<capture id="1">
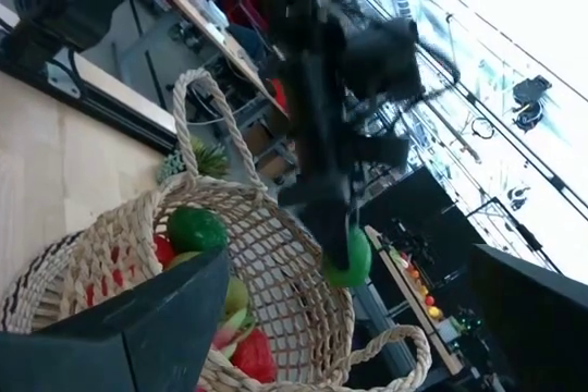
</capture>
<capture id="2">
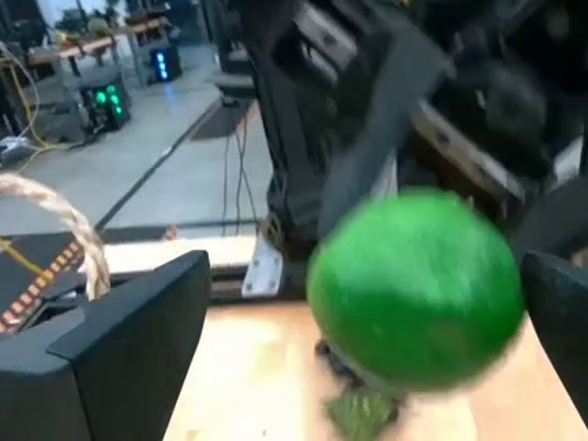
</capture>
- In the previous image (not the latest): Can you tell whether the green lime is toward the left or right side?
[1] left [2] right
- [1]
